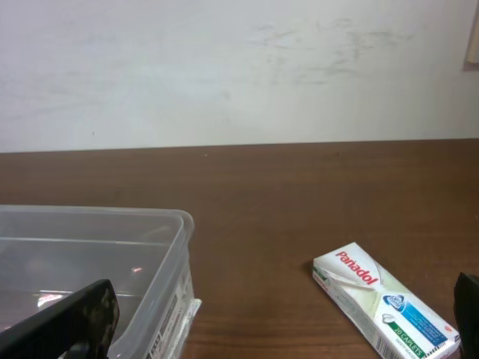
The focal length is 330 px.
To bring the white cardboard Panadol box at (402, 328) to the horizontal middle of the image, push it to the left.
Since the container at (37, 250) won't move, the white cardboard Panadol box at (402, 328) must go to the left in the image to meet it.
In image terms, the vertical direction the white cardboard Panadol box at (402, 328) must move to reach the container at (37, 250) is up.
